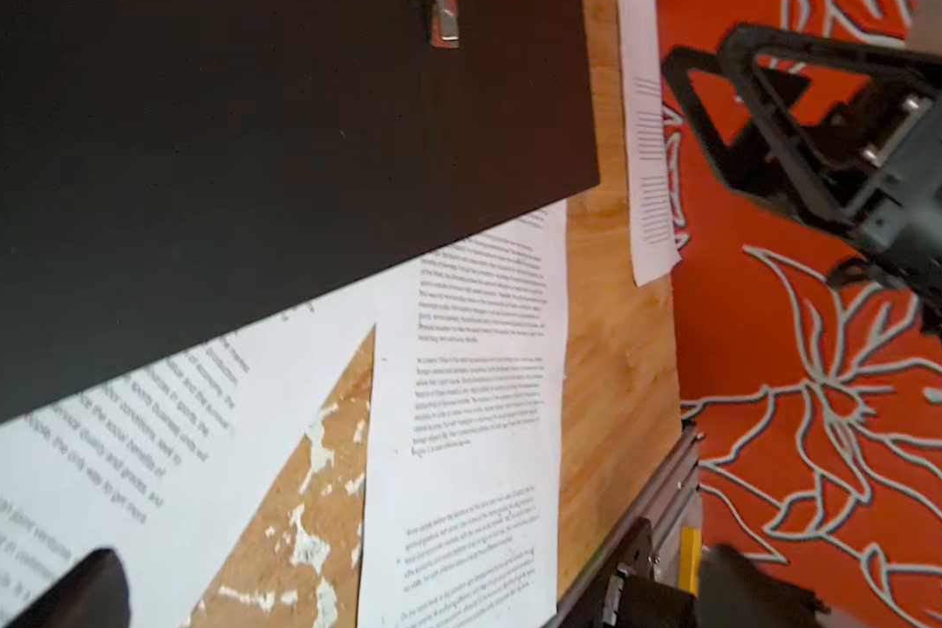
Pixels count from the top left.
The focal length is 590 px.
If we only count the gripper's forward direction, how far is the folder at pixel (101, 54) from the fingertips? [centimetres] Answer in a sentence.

The gripper's remaining advance to be level with the folder at pixel (101, 54) is 13 cm.

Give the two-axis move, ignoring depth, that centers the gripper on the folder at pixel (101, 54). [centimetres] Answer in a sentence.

To line the gripper up with the folder at pixel (101, 54), it should move 10 cm left and 5 cm up.

